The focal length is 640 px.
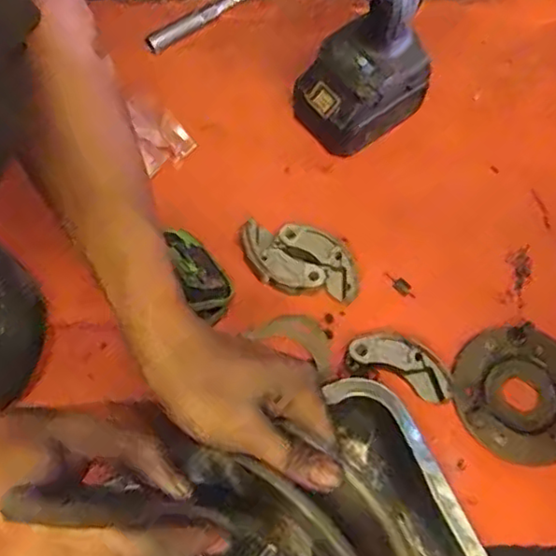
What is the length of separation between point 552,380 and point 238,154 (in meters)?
0.34

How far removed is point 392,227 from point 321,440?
28.7 cm

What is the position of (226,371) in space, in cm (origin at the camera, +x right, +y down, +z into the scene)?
(-2.7, 4.8, 33.3)

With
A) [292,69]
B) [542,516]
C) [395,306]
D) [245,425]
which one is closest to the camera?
[245,425]

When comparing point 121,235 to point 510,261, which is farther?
point 510,261

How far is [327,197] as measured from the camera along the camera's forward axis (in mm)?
589

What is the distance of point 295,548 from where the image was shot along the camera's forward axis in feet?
1.15

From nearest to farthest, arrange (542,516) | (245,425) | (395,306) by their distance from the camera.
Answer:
(245,425) < (542,516) < (395,306)

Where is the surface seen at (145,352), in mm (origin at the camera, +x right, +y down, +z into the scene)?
(-71, 40, 342)

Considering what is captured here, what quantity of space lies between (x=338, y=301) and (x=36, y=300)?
0.815 feet

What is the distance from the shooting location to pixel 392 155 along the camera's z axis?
615 mm

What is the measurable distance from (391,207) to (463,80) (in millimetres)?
167

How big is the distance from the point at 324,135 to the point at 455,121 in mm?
132

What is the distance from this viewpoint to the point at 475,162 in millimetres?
617

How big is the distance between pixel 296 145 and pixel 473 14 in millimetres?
266

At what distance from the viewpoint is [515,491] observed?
1.592ft

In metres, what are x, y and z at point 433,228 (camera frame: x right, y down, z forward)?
(0.140, -0.045, 0.584)

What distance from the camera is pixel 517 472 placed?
0.49 m

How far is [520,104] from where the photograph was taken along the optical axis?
0.64 meters

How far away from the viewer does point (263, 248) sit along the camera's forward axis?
0.55 metres

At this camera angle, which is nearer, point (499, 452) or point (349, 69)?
point (499, 452)

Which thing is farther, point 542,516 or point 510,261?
point 510,261

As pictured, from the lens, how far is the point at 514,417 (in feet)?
1.66
